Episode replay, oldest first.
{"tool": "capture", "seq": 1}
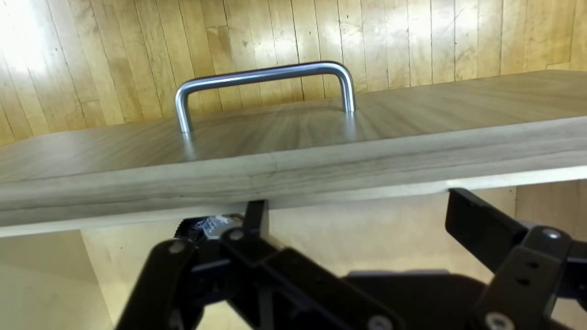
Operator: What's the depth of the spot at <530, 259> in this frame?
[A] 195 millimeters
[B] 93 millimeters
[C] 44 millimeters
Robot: [B] 93 millimeters
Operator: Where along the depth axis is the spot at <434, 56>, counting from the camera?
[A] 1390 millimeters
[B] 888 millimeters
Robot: [B] 888 millimeters
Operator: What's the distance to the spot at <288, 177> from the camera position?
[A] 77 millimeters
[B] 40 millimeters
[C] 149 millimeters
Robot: [C] 149 millimeters
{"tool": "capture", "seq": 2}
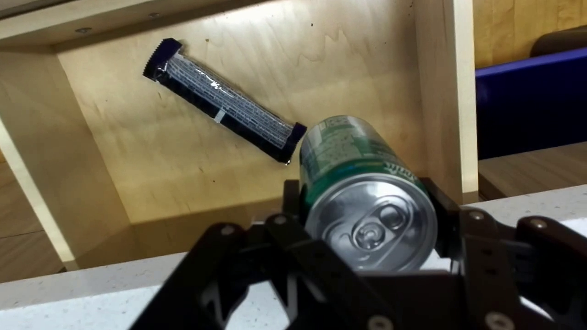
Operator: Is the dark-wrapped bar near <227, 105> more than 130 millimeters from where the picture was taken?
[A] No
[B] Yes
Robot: [B] Yes
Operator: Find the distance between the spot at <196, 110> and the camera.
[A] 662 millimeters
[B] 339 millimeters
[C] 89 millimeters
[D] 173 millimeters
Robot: [B] 339 millimeters
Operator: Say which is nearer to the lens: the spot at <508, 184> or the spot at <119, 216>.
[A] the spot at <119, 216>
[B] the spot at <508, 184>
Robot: [B] the spot at <508, 184>
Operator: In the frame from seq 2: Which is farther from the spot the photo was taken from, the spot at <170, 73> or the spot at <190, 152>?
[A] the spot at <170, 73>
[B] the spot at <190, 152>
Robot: [B] the spot at <190, 152>
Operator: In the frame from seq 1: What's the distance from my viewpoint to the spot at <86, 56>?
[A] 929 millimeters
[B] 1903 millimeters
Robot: [A] 929 millimeters
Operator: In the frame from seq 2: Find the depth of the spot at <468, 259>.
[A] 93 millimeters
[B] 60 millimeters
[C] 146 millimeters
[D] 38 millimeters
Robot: [A] 93 millimeters
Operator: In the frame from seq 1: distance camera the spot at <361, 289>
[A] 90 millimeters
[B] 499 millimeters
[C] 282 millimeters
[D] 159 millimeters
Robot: [A] 90 millimeters
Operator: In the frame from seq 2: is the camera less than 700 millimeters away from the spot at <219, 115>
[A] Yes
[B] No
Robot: [A] Yes
